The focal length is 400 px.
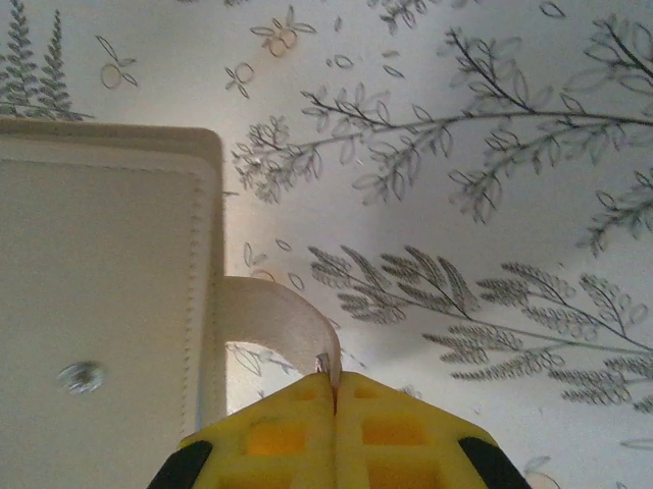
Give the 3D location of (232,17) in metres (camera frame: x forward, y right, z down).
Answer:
(0.116, -0.029, -0.066)

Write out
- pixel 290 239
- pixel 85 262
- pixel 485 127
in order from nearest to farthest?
pixel 85 262, pixel 485 127, pixel 290 239

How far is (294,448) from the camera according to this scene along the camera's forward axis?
73 millimetres

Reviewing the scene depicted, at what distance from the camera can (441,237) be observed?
0.354 feet

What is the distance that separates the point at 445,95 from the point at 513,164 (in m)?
0.024

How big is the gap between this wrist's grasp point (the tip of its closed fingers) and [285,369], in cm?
4.3

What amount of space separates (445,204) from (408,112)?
26 mm

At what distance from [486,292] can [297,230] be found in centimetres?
5.7

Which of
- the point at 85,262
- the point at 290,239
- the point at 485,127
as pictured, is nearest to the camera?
the point at 85,262

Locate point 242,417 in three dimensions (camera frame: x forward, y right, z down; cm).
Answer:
(7.1, -1.6, 3.1)

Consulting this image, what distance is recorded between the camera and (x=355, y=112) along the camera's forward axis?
0.358ft

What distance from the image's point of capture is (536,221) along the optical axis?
99 millimetres

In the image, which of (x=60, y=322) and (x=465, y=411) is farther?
(x=465, y=411)

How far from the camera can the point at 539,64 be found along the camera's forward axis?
0.303 feet

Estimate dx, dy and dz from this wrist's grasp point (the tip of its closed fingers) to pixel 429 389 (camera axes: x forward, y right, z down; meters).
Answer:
(0.024, 0.028, 0.008)

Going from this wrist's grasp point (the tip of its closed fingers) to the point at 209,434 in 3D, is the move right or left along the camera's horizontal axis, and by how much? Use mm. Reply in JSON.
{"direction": "left", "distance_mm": 21}

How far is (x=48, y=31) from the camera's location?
0.140m

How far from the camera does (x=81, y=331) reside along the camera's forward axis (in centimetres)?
8.3

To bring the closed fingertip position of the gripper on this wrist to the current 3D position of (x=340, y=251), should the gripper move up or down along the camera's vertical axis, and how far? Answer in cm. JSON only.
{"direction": "up", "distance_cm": 3.4}

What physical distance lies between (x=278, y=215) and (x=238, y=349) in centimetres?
5.1

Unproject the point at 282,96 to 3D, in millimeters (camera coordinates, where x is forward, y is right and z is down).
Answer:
(115, -14, -43)

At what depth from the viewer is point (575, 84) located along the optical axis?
91mm

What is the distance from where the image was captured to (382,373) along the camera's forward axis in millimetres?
122

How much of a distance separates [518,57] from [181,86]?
0.098m

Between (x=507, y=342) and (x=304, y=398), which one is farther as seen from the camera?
(x=507, y=342)
